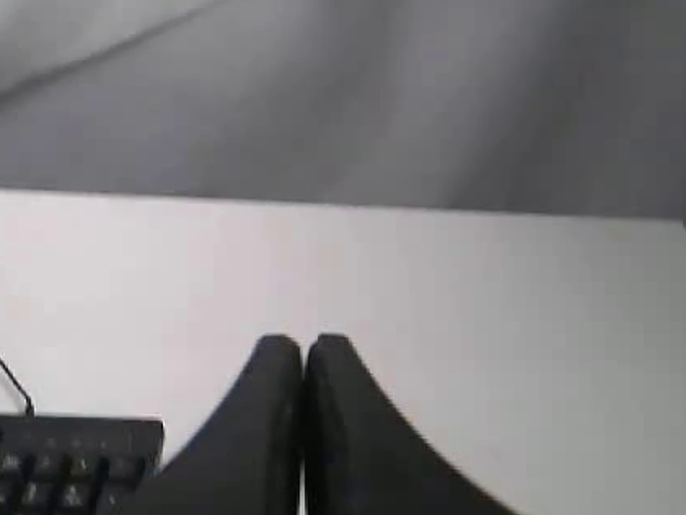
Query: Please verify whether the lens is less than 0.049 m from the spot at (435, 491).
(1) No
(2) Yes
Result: 1
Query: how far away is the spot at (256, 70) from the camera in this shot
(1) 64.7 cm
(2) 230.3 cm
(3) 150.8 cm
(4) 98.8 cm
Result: 4
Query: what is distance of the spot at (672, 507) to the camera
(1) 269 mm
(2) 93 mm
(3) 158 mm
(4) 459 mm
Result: 4
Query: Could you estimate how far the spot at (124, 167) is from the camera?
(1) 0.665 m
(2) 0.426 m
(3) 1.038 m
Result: 3
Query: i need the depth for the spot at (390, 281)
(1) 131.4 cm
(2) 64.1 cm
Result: 2
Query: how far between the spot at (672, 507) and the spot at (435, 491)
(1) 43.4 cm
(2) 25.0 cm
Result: 1
